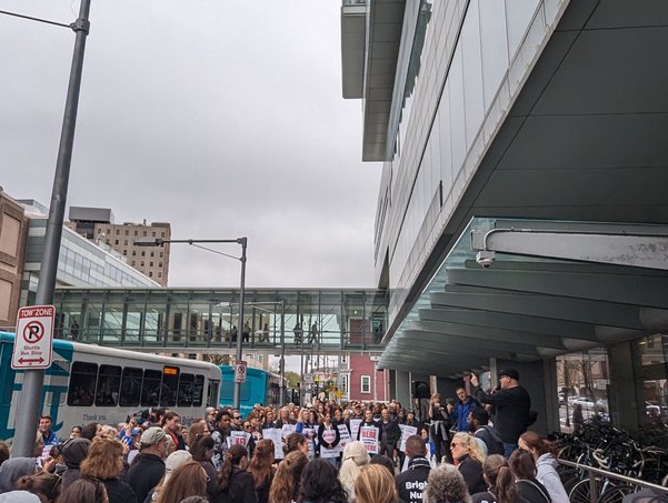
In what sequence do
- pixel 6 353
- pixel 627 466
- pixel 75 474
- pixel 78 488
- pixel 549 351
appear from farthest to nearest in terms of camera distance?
1. pixel 549 351
2. pixel 6 353
3. pixel 627 466
4. pixel 75 474
5. pixel 78 488

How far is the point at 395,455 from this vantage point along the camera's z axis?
15.5 meters

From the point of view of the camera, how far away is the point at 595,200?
1042 cm

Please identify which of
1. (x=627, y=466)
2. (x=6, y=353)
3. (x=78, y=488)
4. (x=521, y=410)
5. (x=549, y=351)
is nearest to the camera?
(x=78, y=488)

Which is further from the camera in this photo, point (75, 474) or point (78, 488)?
point (75, 474)

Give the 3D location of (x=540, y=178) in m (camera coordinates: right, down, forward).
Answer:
(2.86, -1.02, 9.43)

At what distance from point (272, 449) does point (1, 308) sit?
49.6 metres

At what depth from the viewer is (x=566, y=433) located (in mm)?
18668

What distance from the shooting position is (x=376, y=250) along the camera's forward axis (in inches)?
2011

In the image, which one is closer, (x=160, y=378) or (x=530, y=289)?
(x=530, y=289)

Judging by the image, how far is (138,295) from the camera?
51145 millimetres

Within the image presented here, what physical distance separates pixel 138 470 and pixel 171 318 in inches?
1831

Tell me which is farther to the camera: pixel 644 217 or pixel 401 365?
pixel 401 365

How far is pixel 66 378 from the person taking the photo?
1698 cm

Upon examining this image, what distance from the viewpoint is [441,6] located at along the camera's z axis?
15.2m

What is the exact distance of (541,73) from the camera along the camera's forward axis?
660 centimetres

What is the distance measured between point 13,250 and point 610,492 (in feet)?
166

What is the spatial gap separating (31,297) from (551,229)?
2304 inches

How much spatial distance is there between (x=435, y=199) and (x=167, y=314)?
39792 millimetres

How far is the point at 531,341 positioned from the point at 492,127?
11.6m

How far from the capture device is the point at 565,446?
15.3m

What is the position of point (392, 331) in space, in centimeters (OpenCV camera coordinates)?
(243, 342, 2831)

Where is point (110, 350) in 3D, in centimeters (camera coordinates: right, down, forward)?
(-660, 292, 1894)
